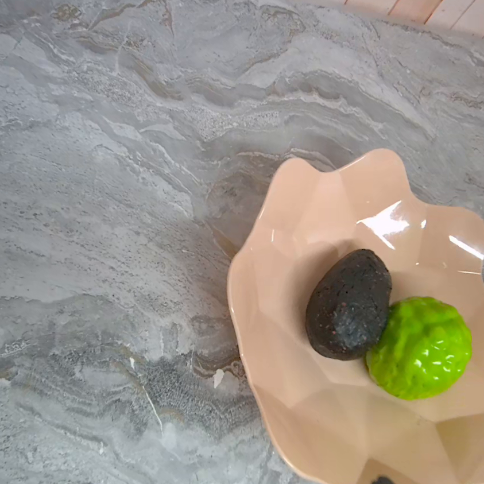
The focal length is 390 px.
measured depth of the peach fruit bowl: 28 cm.
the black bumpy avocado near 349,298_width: 6 cm.
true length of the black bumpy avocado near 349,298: 8 cm.
